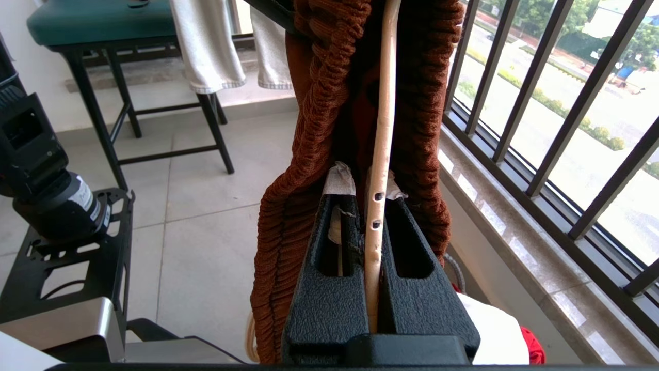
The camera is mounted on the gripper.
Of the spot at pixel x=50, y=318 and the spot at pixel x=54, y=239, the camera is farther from the spot at pixel x=54, y=239.
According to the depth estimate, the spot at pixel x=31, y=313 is 421 mm from the camera.
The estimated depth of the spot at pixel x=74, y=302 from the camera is 443 mm.
